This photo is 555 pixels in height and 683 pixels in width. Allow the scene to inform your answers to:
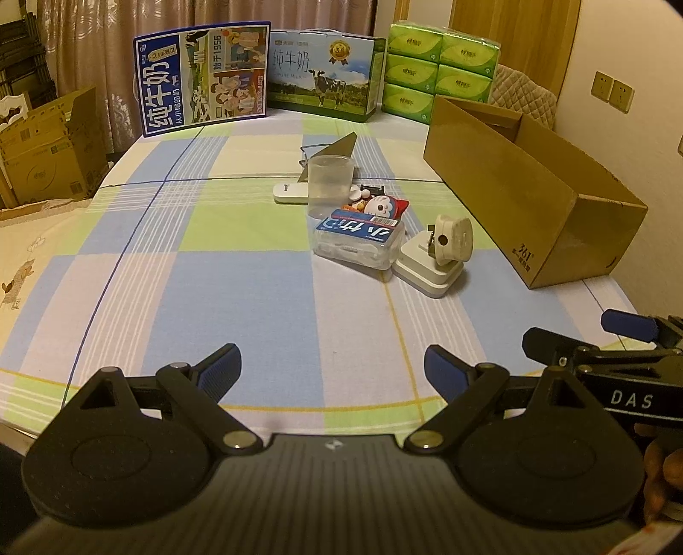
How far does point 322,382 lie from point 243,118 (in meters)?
0.601

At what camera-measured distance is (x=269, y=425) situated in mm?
200

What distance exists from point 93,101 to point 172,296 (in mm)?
1185

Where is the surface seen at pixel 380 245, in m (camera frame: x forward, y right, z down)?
(0.289, 0.043, -0.023)

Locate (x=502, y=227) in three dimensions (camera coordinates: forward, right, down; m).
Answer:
(0.357, 0.211, -0.054)

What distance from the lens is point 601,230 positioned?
0.891ft

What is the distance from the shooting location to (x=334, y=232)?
306mm

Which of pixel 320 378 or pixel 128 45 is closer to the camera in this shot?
pixel 320 378

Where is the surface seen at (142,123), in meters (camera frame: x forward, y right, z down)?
(0.519, -0.392, -0.303)

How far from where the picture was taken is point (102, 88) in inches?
45.79

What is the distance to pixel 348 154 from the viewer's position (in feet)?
1.341

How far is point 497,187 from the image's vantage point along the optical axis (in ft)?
1.166

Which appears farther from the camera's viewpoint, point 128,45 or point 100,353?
point 128,45

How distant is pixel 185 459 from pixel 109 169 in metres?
1.523

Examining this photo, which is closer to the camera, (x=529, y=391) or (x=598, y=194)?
(x=529, y=391)

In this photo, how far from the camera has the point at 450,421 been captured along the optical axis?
0.213ft

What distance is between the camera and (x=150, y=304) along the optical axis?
0.262m

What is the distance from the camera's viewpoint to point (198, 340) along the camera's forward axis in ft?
0.796

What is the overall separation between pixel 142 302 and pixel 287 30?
64.9 cm

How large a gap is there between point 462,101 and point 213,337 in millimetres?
523

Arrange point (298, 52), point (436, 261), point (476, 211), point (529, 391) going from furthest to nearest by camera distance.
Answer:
point (298, 52) > point (476, 211) > point (436, 261) > point (529, 391)

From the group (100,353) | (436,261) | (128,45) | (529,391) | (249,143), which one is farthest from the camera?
(128,45)

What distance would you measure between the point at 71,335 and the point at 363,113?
25.96 inches
